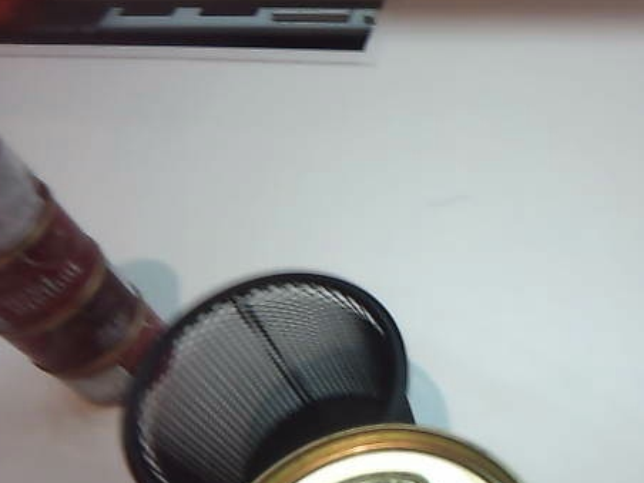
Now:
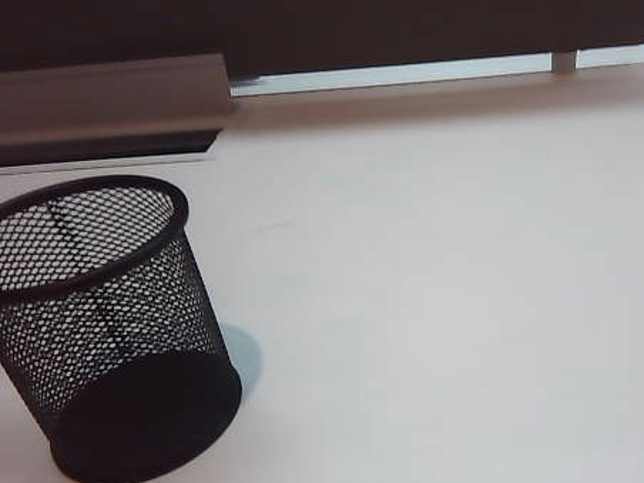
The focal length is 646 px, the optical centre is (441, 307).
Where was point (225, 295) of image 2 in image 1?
[403, 310]
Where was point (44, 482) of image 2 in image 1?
out of view
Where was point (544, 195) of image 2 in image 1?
out of view
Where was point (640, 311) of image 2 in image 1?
out of view
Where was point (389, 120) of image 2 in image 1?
[587, 10]
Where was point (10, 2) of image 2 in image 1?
out of view
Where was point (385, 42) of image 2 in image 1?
out of view
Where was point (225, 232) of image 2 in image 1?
[396, 200]
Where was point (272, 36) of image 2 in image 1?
out of view
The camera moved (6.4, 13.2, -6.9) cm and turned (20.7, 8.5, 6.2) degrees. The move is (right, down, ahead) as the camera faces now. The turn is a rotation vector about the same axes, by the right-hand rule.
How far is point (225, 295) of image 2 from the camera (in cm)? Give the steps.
Same point in image 1: (403, 310)
Lens distortion: small
With the camera's turn undone = (403, 310) rotated by (-20.7, -8.5, -6.2) degrees = (312, 567)
Shift in y = 567 - 295 = 272 px
Pixels from centre = 567 - 307 = 260 px
Depth = (focal length * move down - pixels from centre * move ahead) / shift = (646 * 13.2 - 260 * (-6.9)) / 272 = (8527.2 - (-1794)) / 272 = 10321.2 / 272 = 37.9 cm
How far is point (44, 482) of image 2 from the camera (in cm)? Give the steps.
Same point in image 1: out of view, so can't triangulate
Depth by eye: about 27.5 cm
